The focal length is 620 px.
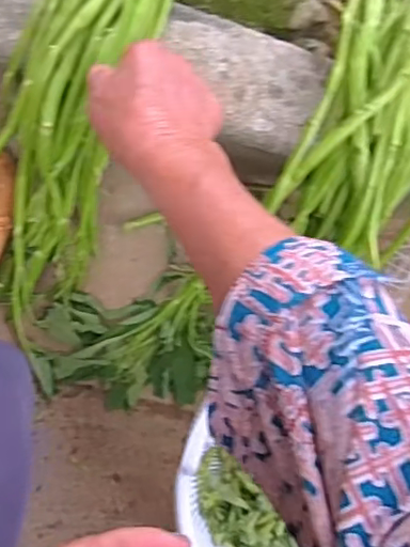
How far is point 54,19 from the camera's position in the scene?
444 mm

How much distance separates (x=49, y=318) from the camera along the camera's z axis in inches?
23.92

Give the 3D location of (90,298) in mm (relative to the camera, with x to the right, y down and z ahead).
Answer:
(-118, 24, 614)

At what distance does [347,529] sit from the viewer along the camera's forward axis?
238mm

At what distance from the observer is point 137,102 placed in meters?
0.361

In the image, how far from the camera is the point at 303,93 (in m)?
0.531

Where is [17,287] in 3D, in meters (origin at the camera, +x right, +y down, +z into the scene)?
(-0.179, 0.013, 0.566)

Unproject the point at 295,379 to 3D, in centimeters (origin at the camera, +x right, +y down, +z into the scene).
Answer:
(3.5, 4.3, 26.6)

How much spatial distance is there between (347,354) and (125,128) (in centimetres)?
18.3

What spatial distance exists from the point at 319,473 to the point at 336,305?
0.068 m

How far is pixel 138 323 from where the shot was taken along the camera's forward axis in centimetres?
62.5

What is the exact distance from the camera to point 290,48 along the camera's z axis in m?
0.525

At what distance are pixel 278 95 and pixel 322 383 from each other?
1.086 ft

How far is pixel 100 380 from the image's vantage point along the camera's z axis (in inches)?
24.84

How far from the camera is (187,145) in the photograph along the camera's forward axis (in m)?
0.346
